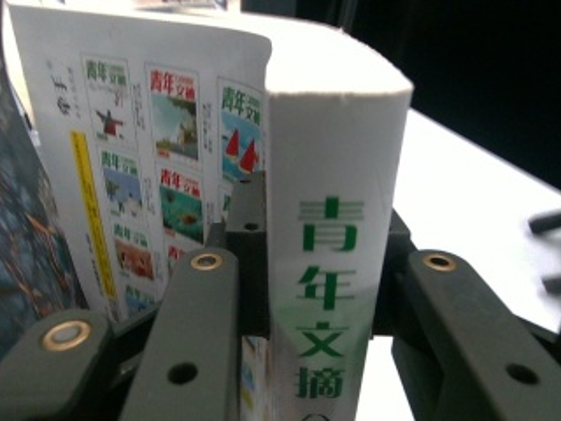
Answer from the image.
**Question:** Depth to the thick white book at (335,176), please.
[A] 1.3 inches
[B] 2.3 inches
**Answer:** [B] 2.3 inches

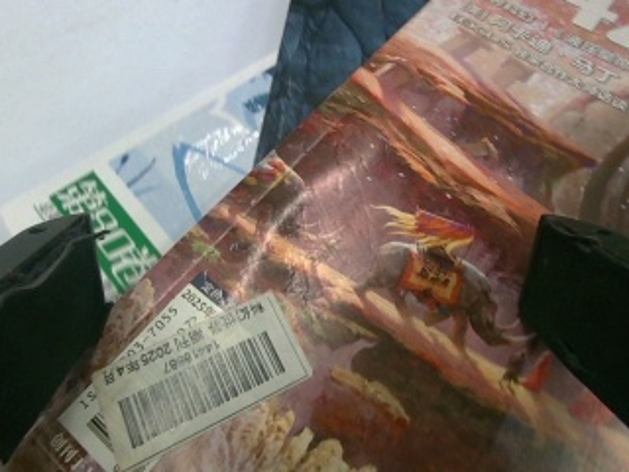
**Question:** Depth to the barcode label at (203,378), please.
[A] 5.9 inches
[B] 3.2 inches
[C] 1.7 inches
**Answer:** [B] 3.2 inches

